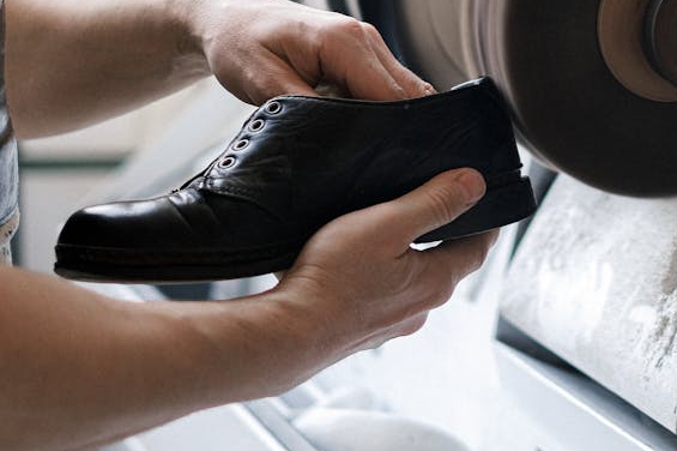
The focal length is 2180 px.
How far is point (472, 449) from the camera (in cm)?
185.7
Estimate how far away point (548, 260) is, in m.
1.749
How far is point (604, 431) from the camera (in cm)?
163.4
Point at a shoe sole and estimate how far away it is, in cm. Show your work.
Position in the image: (269, 263)
Opposite edges: (58, 275), (535, 205)
Apparent span = √((535 - 58)² + (275 - 205)²) = 482 px
Actual span ≈ 29.0 cm
Distance = focal length × actual span / apparent span = 2180 × 29.0 / 482 = 131.2 cm
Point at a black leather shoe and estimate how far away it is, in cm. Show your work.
Position in the image: (302, 187)
Opposite edges: (60, 256), (508, 126)
Apparent span = √((508 - 60)² + (256 - 126)²) = 466 px
Actual span ≈ 28.9 cm
Distance = focal length × actual span / apparent span = 2180 × 28.9 / 466 = 135.2 cm
